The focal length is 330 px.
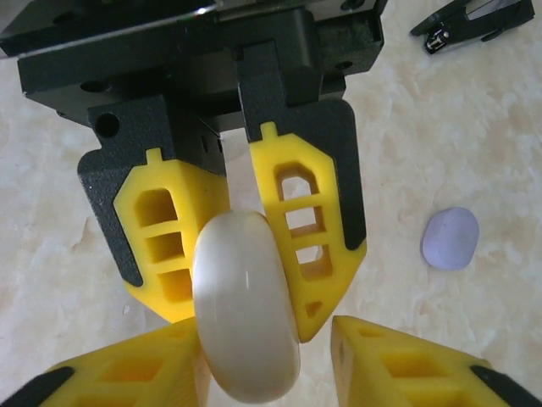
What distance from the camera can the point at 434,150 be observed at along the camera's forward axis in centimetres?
33.5

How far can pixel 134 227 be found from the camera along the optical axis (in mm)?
87

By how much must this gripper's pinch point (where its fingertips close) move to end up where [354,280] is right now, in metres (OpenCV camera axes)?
(0.072, 0.028, 0.197)

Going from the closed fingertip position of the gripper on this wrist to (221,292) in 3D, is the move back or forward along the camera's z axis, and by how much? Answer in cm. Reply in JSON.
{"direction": "back", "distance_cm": 1.9}

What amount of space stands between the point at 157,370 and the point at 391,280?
26.7 centimetres

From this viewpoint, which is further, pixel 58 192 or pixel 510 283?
pixel 510 283

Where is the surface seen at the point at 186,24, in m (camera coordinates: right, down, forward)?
(-0.019, -0.041, 0.074)

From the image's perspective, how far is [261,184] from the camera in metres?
0.081

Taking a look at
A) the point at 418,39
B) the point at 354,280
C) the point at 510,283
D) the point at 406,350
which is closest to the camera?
the point at 406,350

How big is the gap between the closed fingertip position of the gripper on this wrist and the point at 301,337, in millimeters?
9

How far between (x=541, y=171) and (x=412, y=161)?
0.168 m

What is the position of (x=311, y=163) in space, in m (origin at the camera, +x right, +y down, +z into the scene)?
(0.010, -0.010, 0.080)

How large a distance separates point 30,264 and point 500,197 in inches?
16.90

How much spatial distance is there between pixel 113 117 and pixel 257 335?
0.063m

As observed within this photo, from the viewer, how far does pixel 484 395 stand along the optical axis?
0.055 metres

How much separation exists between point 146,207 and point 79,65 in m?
0.037

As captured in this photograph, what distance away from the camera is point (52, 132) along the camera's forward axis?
0.815 feet

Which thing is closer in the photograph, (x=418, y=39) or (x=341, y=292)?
(x=341, y=292)

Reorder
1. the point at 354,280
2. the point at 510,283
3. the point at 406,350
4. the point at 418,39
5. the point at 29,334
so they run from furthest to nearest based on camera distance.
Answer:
the point at 418,39, the point at 510,283, the point at 354,280, the point at 29,334, the point at 406,350

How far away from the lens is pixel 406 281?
0.303m

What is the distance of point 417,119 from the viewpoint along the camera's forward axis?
33.6cm

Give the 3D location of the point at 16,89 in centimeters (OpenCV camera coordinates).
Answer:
(-19.1, -8.8, 24.7)

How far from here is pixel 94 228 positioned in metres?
0.245

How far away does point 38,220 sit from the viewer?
237mm

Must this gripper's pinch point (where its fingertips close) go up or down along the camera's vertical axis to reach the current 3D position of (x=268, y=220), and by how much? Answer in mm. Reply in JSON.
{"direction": "up", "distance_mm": 32}
